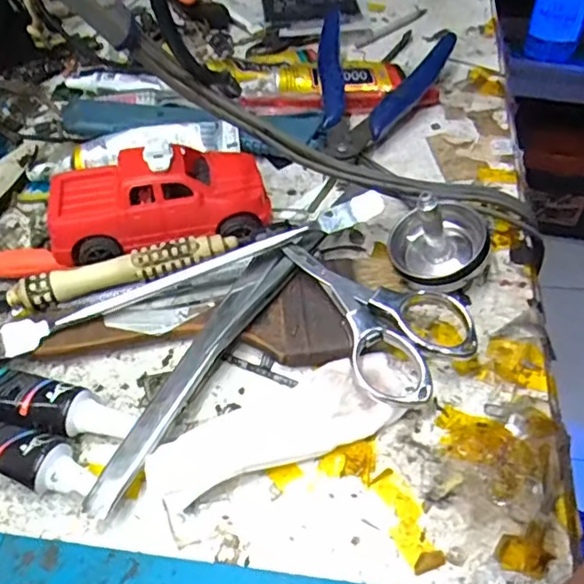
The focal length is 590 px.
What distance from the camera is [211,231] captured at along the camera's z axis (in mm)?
256

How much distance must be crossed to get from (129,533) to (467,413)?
0.125 meters

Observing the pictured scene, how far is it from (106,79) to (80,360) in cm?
19.1

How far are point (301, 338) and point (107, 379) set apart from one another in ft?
0.259

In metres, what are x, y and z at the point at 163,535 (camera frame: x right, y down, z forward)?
(-0.043, 0.081, 0.195)

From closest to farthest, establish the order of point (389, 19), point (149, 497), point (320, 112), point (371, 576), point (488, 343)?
point (371, 576), point (149, 497), point (488, 343), point (320, 112), point (389, 19)

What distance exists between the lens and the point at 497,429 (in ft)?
0.680

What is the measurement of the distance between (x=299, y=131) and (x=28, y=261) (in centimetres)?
14.9

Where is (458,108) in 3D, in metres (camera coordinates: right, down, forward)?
(0.093, -0.103, 0.326)

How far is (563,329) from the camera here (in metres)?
1.238

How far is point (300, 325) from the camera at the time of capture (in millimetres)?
230

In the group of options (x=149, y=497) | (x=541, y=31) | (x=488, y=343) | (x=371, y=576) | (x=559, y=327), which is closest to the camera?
(x=371, y=576)

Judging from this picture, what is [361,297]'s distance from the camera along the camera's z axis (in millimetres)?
228

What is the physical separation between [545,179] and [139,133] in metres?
1.149

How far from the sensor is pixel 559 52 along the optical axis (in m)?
1.027

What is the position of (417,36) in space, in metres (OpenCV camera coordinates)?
(0.082, -0.165, 0.378)

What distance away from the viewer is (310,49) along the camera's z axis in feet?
1.190

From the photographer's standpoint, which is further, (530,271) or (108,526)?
(530,271)

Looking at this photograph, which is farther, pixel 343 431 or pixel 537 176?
pixel 537 176

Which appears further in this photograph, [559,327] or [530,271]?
[559,327]

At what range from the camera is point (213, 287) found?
0.258m

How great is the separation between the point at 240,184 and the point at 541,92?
0.945 m

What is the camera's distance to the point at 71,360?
240mm
